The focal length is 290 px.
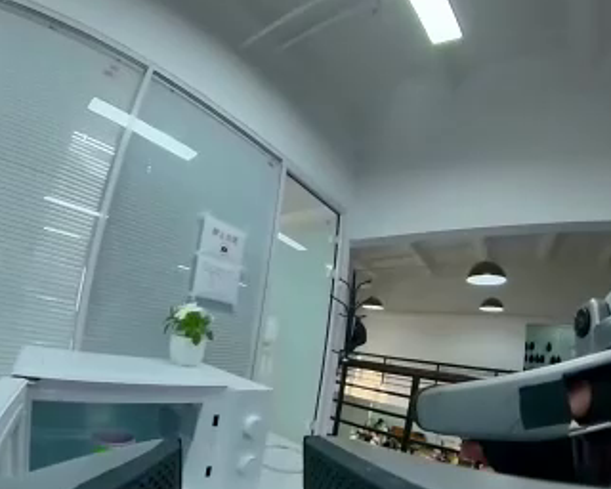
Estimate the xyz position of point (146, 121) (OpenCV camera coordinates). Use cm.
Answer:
(-79.1, -67.7, 133.3)

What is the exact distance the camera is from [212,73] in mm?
1771

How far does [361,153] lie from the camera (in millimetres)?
3284

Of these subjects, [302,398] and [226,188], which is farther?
[302,398]

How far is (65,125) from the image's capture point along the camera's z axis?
988 millimetres

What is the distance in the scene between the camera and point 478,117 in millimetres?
2529

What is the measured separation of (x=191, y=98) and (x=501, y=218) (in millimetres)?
2333

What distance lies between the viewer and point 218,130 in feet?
5.753

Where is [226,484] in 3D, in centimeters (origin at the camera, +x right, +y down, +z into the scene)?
(-13.1, 45.0, 41.3)

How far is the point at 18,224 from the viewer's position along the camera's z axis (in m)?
0.787

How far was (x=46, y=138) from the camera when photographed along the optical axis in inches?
35.94

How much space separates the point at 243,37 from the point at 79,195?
1.847m

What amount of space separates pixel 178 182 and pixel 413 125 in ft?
8.146

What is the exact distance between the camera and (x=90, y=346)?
95.4 centimetres

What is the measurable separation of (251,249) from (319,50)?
2.059 meters

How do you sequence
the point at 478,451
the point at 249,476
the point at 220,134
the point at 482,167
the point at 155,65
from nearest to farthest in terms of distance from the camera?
the point at 478,451, the point at 249,476, the point at 155,65, the point at 220,134, the point at 482,167

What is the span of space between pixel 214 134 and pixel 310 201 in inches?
42.81

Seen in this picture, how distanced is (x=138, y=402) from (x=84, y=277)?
926 mm

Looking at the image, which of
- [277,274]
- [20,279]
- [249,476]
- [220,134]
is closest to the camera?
[249,476]

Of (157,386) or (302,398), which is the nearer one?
(157,386)

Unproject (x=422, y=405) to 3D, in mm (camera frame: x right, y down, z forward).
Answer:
(65, 81, 136)

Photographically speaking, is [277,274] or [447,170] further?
[447,170]

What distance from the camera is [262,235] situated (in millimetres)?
1963
